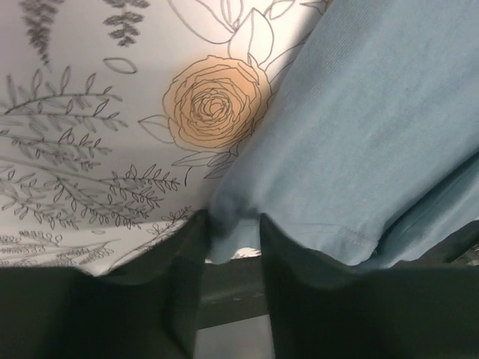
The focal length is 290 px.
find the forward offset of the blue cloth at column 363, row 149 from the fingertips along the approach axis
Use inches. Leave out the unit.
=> 1.0
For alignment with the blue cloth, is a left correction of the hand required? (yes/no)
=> No
